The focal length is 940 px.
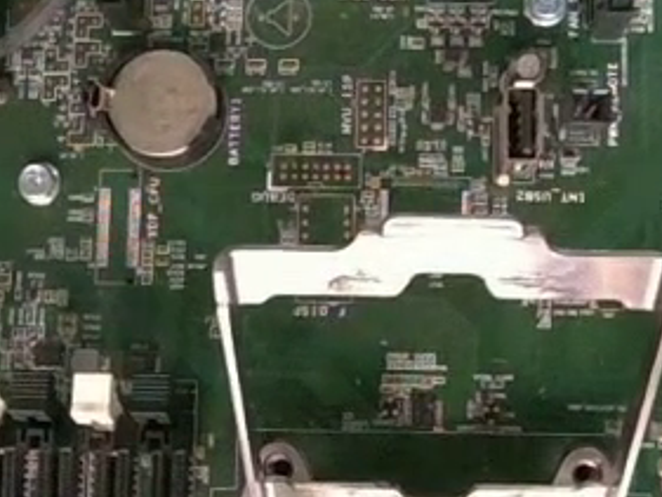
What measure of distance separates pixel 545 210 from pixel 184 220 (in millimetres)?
67

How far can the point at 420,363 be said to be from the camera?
170 millimetres

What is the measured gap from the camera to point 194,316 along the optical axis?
0.572ft

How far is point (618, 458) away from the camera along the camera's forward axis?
164 mm

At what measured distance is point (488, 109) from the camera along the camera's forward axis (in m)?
0.177

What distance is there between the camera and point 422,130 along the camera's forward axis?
0.177 meters

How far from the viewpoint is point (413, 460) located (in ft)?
0.549

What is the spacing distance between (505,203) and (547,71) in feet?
0.087

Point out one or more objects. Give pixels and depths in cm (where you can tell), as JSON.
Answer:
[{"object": "green motherboard", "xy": [349, 93], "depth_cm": 18.0}, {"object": "metal retaining plate", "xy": [455, 260]}]

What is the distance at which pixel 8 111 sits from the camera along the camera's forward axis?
18.3cm

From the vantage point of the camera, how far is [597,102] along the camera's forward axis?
0.167m

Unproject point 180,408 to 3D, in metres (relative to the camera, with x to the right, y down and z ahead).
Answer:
(-0.027, 0.029, 0.170)

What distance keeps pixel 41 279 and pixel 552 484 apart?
101 millimetres

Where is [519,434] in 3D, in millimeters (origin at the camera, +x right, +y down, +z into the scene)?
(34, 34, 167)

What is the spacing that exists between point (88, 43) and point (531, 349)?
4.00 inches
